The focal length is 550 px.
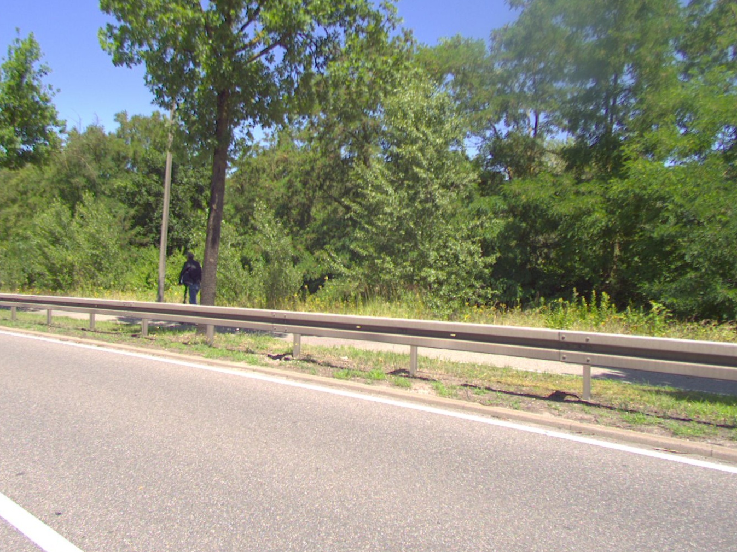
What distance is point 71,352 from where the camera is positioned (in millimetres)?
9012

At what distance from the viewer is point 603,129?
19.1m

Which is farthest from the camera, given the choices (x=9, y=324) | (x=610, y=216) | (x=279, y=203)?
(x=279, y=203)

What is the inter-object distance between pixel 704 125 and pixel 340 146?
41.0 feet

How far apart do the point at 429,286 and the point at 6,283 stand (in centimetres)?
2535

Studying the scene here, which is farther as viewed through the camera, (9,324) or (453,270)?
(453,270)

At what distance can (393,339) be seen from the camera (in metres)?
6.70

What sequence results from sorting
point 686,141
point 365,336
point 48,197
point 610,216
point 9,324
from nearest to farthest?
point 365,336
point 9,324
point 686,141
point 610,216
point 48,197

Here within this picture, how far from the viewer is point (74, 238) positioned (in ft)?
91.1

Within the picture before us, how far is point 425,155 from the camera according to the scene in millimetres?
15301

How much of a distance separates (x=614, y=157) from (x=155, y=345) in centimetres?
1511

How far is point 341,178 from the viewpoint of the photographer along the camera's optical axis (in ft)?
75.4

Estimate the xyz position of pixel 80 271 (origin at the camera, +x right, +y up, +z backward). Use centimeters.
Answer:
(-1367, 17, -2460)

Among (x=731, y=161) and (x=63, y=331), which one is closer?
(x=63, y=331)

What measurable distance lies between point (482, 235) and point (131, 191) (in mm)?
23299

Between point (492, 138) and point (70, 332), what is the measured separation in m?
19.6

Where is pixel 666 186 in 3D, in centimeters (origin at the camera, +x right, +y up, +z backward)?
(704, 208, -1381)

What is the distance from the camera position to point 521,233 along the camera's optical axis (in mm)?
19121

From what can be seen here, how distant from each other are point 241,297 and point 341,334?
1346 centimetres

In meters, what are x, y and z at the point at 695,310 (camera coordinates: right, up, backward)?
(8.22, -0.83, -14.90)

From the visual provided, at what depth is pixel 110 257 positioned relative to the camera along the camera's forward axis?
2484 cm

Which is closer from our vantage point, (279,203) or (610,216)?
(610,216)

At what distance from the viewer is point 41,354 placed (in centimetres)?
881
